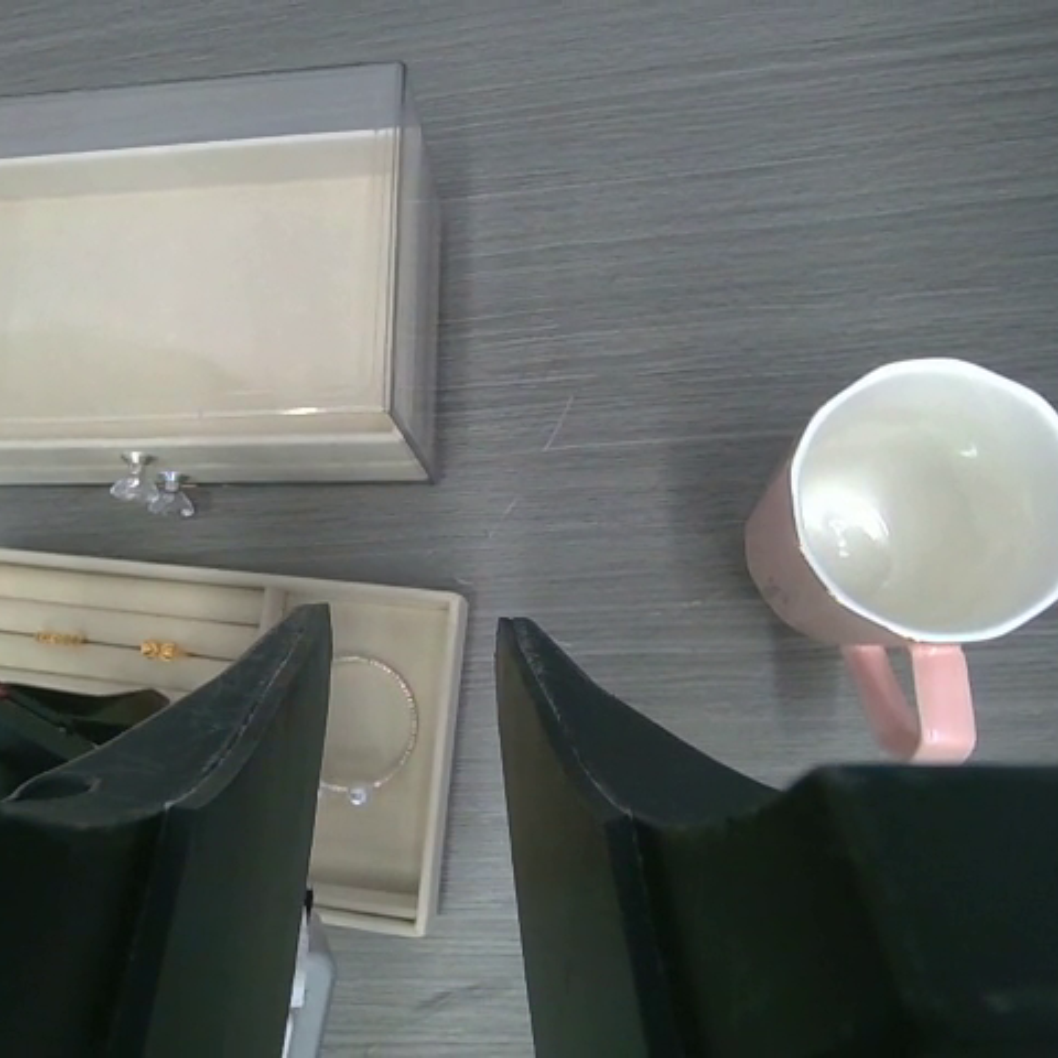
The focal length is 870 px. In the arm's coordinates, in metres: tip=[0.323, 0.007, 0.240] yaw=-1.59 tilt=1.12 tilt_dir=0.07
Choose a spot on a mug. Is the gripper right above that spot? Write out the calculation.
Mug: pixel (922, 523)
Spot straight below the gripper: (507, 695)
Gap right in the image: about 0.161 m
Gap up in the image: about 0.063 m
Image right, in the arm's axes = (cos(yaw), sin(yaw)) = (cos(-1.59), sin(-1.59)) = (-0.019, -1.000)
Image up, in the arm's axes = (-sin(yaw), cos(yaw)) = (1.000, -0.019)
Move = gap right * image right + gap up * image up = 0.161 * (-0.019, -1.000) + 0.063 * (1.000, -0.019) = (0.060, -0.162) m
New position = tip + move = (0.323, 0.007) + (0.060, -0.162) = (0.383, -0.155) m
Distance to move = sqrt(0.060^2 + (-0.162)^2) = 0.173 m
Lined up (within 0.02 m)? 0.173 >= 0.02, so no
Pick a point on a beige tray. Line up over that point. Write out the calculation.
Beige tray: pixel (373, 876)
Spot straight below the gripper: (507, 695)
Gap right in the image: about -0.056 m
Gap up in the image: about -0.073 m
Image right, in the arm's axes = (cos(yaw), sin(yaw)) = (cos(-1.59), sin(-1.59)) = (-0.019, -1.000)
Image up, in the arm's axes = (-sin(yaw), cos(yaw)) = (1.000, -0.019)
Move = gap right * image right + gap up * image up = -0.056 * (-0.019, -1.000) + (-0.073) * (1.000, -0.019) = (-0.072, 0.057) m
New position = tip + move = (0.323, 0.007) + (-0.072, 0.057) = (0.251, 0.064) m
Distance to move = sqrt((-0.072)^2 + 0.057^2) = 0.092 m
Lined up already (within 0.02 m)? 0.092 >= 0.02, so no
